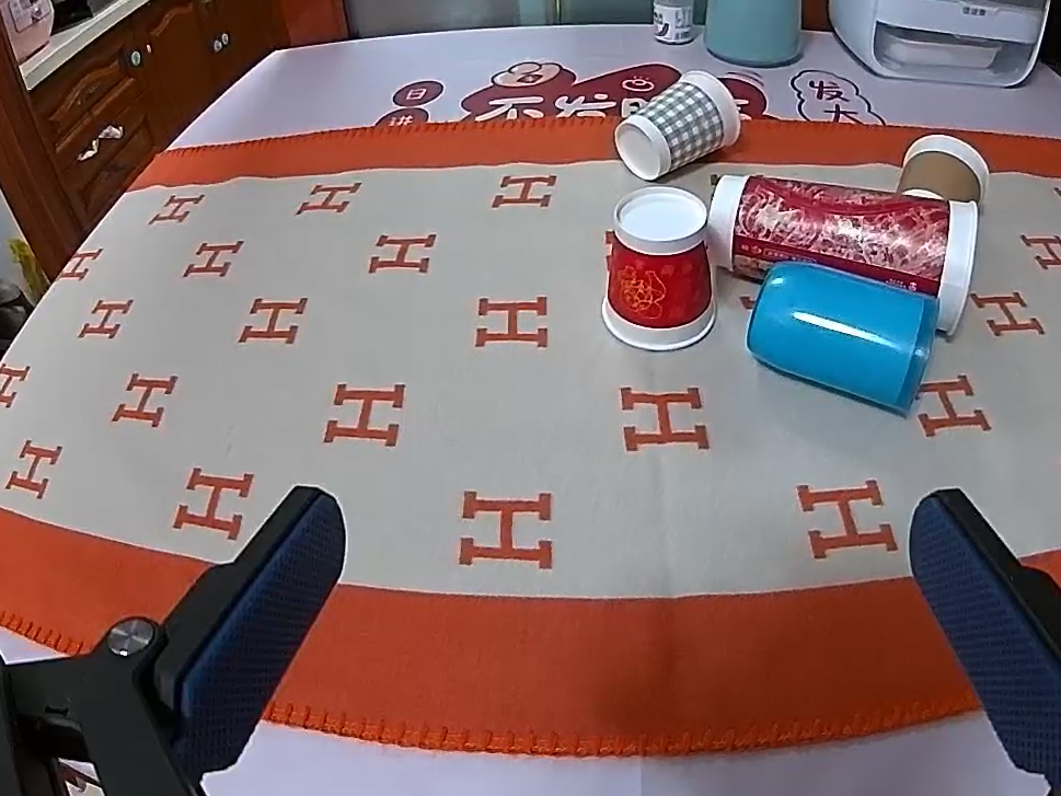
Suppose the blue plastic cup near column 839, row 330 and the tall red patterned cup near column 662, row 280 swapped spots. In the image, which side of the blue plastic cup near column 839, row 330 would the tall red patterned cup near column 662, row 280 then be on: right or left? Right.
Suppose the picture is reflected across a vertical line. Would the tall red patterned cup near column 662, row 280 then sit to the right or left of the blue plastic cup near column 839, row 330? Right.
